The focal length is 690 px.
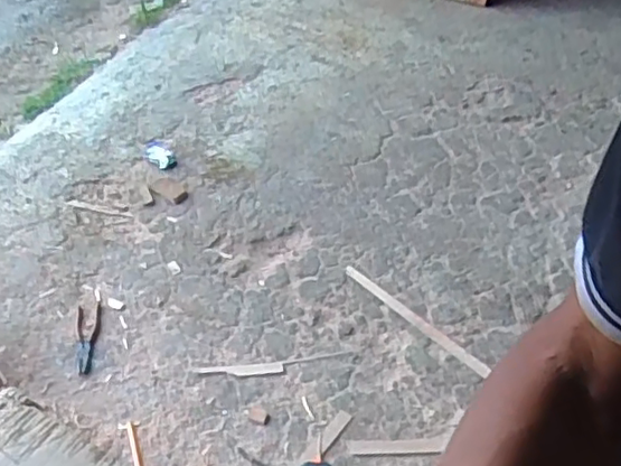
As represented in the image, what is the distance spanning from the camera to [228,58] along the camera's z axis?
2.239 meters

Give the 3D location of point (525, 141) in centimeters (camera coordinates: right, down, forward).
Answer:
(60.9, -25.9, 198.4)

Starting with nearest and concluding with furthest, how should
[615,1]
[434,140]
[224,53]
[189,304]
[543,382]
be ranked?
[543,382]
[189,304]
[434,140]
[224,53]
[615,1]

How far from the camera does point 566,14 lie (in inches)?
97.41

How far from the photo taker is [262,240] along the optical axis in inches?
68.29

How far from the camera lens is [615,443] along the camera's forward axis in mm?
389

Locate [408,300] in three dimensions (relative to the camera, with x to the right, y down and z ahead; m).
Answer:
(0.226, 0.156, 1.595)

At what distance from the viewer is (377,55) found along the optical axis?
2256 mm

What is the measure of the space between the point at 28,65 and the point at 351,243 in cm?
137.0

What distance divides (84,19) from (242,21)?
614mm

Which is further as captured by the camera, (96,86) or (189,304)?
(96,86)

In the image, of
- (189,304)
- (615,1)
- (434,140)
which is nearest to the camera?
(189,304)

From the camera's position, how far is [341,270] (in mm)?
1652

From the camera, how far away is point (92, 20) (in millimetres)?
2548

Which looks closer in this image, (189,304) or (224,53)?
(189,304)

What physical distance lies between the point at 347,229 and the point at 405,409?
0.507 meters

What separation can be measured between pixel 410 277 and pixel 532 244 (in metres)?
0.323

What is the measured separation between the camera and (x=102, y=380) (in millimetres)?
1446

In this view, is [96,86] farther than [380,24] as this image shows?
No

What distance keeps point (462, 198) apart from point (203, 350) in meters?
0.788

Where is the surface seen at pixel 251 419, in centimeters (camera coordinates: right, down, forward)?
(-12.0, 37.7, 139.4)

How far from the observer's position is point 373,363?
1487mm

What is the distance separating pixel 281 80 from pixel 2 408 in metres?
1.691
